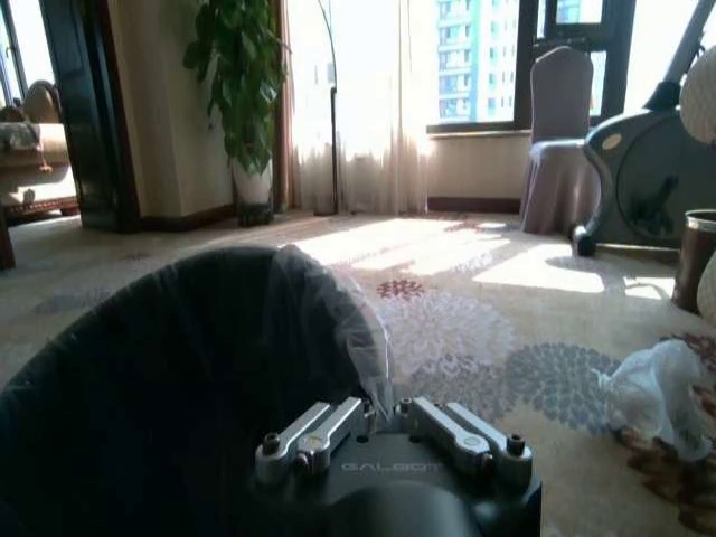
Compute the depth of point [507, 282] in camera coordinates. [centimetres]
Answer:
I'd estimate 162.0 cm.
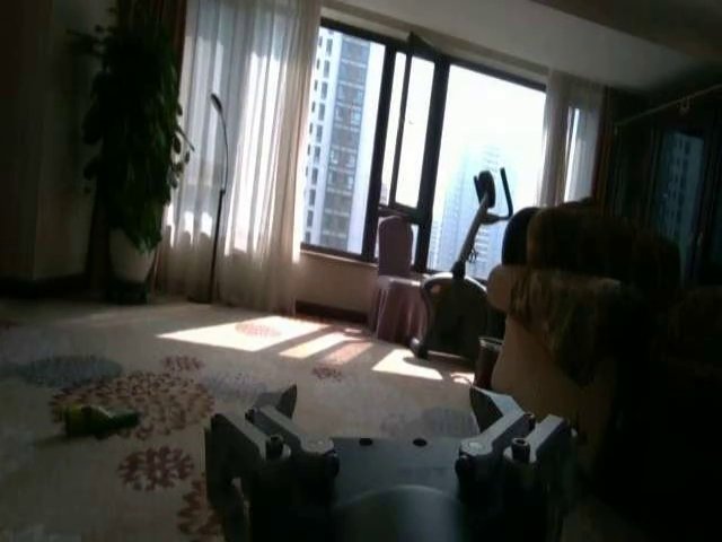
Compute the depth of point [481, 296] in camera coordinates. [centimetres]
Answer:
I'd estimate 307.6 cm.
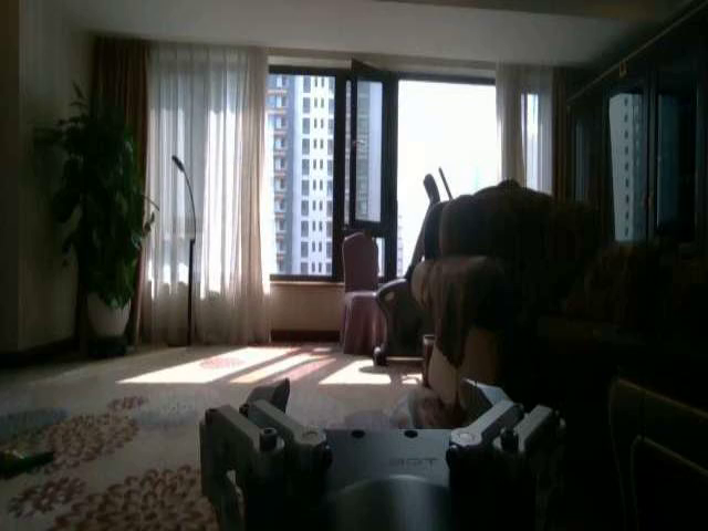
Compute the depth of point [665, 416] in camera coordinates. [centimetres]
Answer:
I'd estimate 84.0 cm.
